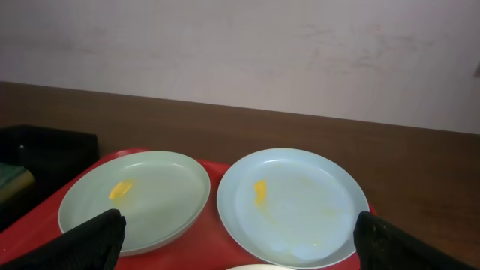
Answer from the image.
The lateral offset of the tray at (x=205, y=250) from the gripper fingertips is 4 centimetres to the left.
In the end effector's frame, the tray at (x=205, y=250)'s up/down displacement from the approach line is 16 centimetres down.
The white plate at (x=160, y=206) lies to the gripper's left.
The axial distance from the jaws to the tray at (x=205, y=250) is 12 centimetres.
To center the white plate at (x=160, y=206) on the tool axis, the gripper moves 10 centimetres to the left and 15 centimetres down.
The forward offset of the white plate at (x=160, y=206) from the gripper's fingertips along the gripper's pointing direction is 18 centimetres.
